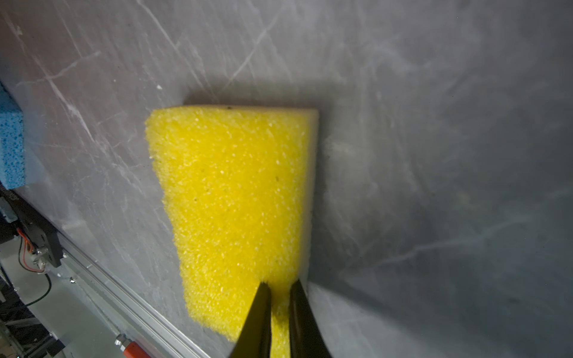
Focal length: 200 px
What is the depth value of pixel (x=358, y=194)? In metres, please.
The depth is 0.078 m.
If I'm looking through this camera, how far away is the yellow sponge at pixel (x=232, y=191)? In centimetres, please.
I'd estimate 8.6 cm.
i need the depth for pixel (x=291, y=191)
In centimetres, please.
Its depth is about 7.7 cm.
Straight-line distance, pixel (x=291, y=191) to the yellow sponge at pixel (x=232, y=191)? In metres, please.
Close to 0.027 m.
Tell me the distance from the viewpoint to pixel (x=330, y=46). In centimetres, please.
Roughly 6.5 cm.
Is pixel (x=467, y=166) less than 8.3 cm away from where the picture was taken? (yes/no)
Yes
